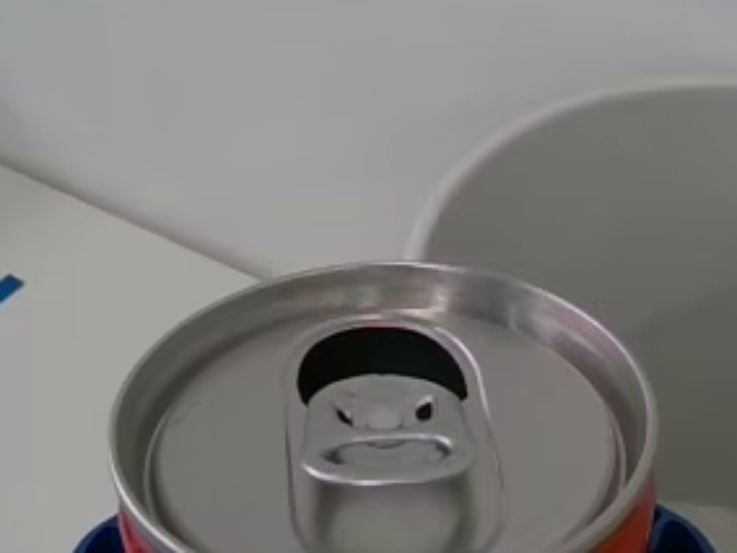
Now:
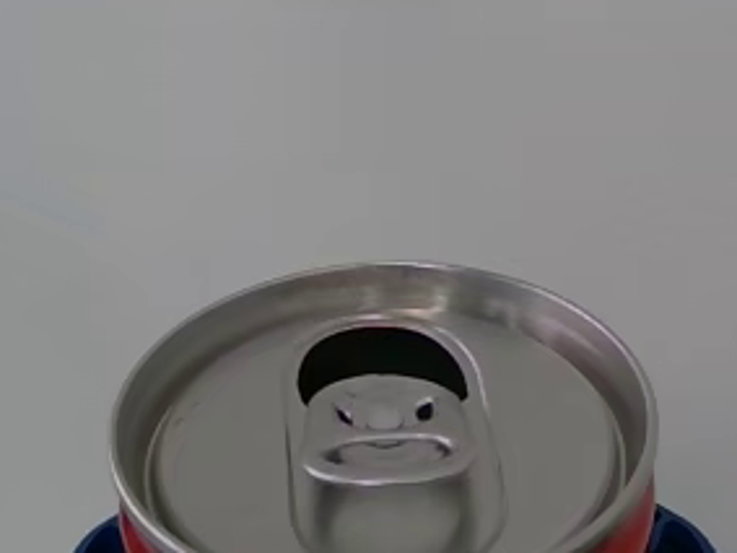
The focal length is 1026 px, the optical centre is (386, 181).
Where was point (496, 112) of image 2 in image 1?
out of view
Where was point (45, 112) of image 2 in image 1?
out of view
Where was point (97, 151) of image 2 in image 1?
out of view
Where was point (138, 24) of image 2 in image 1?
out of view
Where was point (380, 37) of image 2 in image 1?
out of view
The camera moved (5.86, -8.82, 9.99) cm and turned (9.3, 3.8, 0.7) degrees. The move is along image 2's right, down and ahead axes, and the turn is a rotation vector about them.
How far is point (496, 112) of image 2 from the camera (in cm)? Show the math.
In image 1: out of view, so can't triangulate
Depth by eye ≈ 24.1 cm
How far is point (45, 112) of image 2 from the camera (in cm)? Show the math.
In image 1: out of view, so can't triangulate
Depth by eye ≈ 33.0 cm
